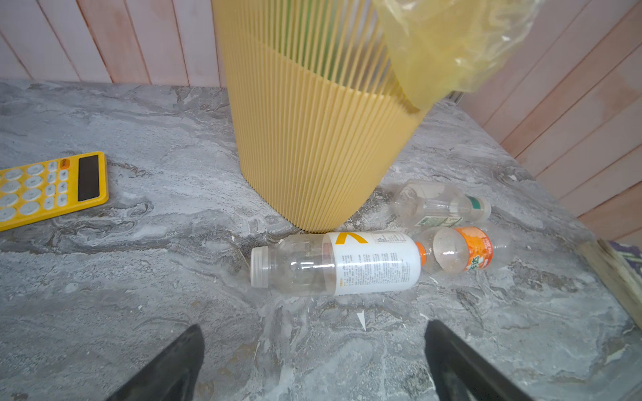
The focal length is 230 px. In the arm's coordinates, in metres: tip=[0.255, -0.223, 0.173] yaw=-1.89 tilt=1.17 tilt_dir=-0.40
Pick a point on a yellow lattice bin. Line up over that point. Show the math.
Yellow lattice bin: at (313, 139)
Spot straight below the gripper: (283, 372)
Offset right in the picture: about 0.000 m
Offset up in the picture: about 0.143 m
Picture right, in the arm's axes = (cos(yaw), sin(yaw)) = (cos(-1.89), sin(-1.89)) = (-0.314, -0.949)
Picture up, in the arm's axes = (-sin(yaw), cos(yaw)) = (0.949, -0.314)
Move = offset right * picture right + offset up * picture up = 0.000 * (-0.314, -0.949) + 0.143 * (0.949, -0.314) = (0.136, -0.045) m
New position = tip + move = (0.255, -0.223) + (0.136, -0.045) = (0.391, -0.268) m
Length of the move = sqrt(0.136^2 + (-0.045)^2) = 0.143 m
Lined up already (within 0.02 m)? 0.143 >= 0.02, so no
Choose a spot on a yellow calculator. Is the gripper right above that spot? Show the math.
Yellow calculator: at (51, 186)
Spot straight below the gripper: (283, 372)
Offset right in the picture: about -0.287 m
Offset up in the picture: about 0.161 m
Picture right, in the arm's axes = (cos(yaw), sin(yaw)) = (cos(-1.89), sin(-1.89)) = (-0.314, -0.949)
Picture up, in the arm's axes = (-sin(yaw), cos(yaw)) = (0.949, -0.314)
Move = offset right * picture right + offset up * picture up = -0.287 * (-0.314, -0.949) + 0.161 * (0.949, -0.314) = (0.243, 0.222) m
New position = tip + move = (0.255, -0.223) + (0.243, 0.222) = (0.498, -0.001) m
Length of the move = sqrt(0.243^2 + 0.222^2) = 0.329 m
Lined up (within 0.02 m)? 0.329 >= 0.02, so no
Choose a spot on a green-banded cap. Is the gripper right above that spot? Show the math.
Green-banded cap: at (479, 205)
Spot straight below the gripper: (283, 372)
Offset right in the picture: about 0.285 m
Offset up in the picture: about 0.203 m
Picture right, in the arm's axes = (cos(yaw), sin(yaw)) = (cos(-1.89), sin(-1.89)) = (-0.314, -0.949)
Picture up, in the arm's axes = (-sin(yaw), cos(yaw)) = (0.949, -0.314)
Move = offset right * picture right + offset up * picture up = 0.285 * (-0.314, -0.949) + 0.203 * (0.949, -0.314) = (0.103, -0.334) m
New position = tip + move = (0.255, -0.223) + (0.103, -0.334) = (0.358, -0.557) m
Length of the move = sqrt(0.103^2 + (-0.334)^2) = 0.350 m
Lined up (within 0.02 m)? 0.350 >= 0.02, so no
